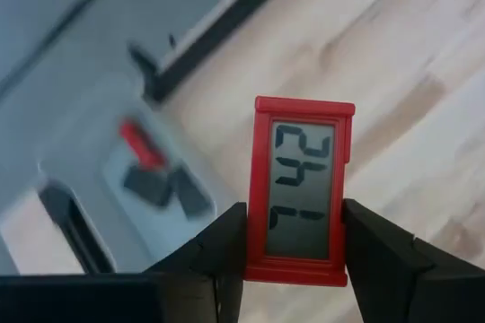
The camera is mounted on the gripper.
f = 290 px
What's the minimum gripper opening that fits around the red clock near (300, 187) in cm? Answer: 3.1cm
Could you tell me how long the red clock near (300, 187) is in the real world in cm? Answer: 6.0cm
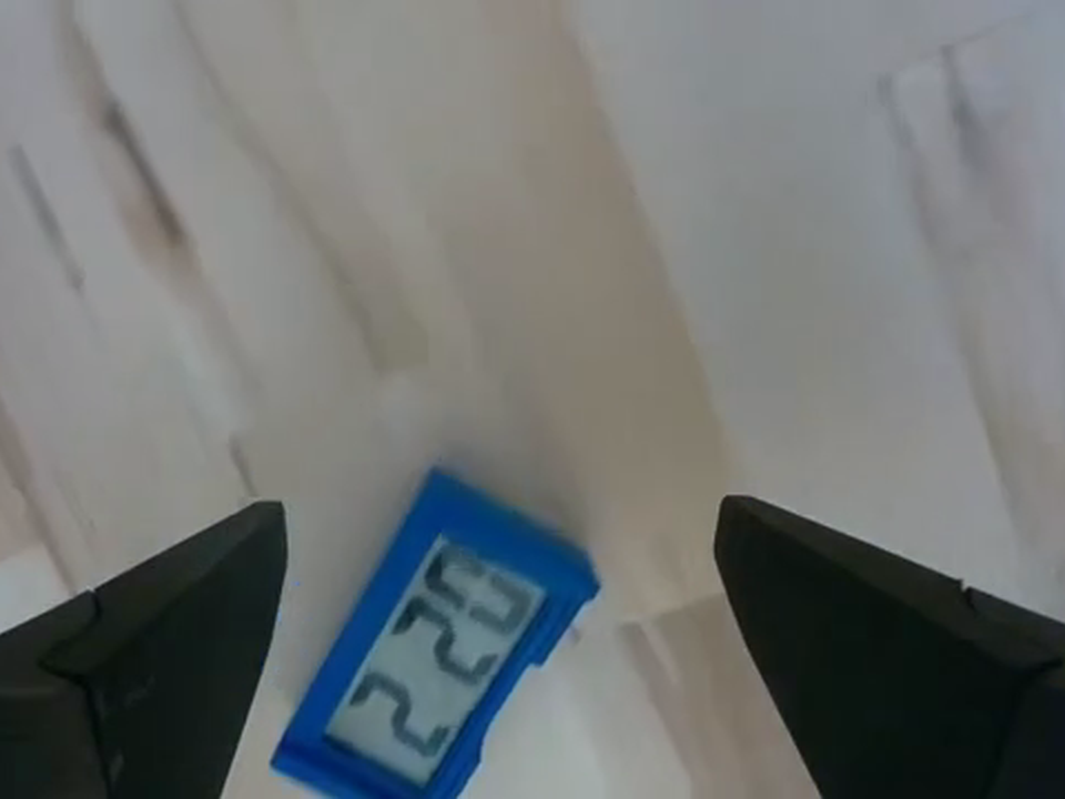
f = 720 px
What's the minimum gripper opening that fits around the pale display near (431, 664) in cm? Answer: 2.2cm
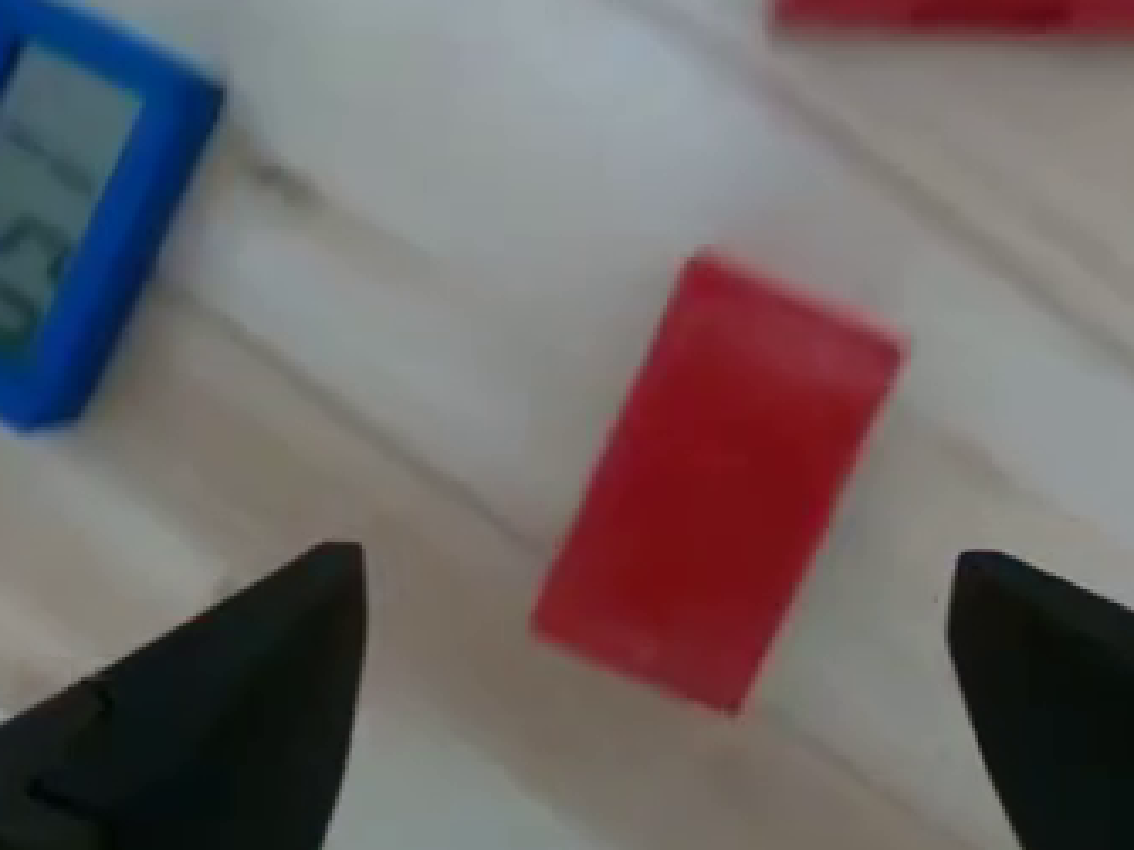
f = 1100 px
What's the minimum gripper opening that fits around the red rectangular block near (719, 479) in cm? Answer: 3.4cm
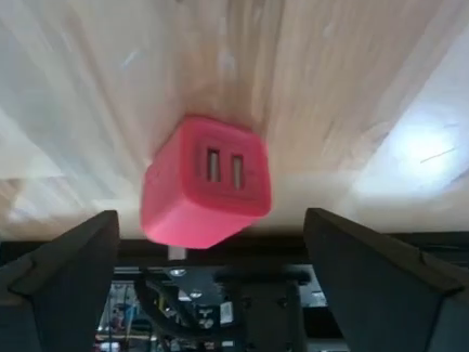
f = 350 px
What's the minimum gripper opening that fits around the pink-red charger block near (207, 182) in cm? Answer: 4.8cm
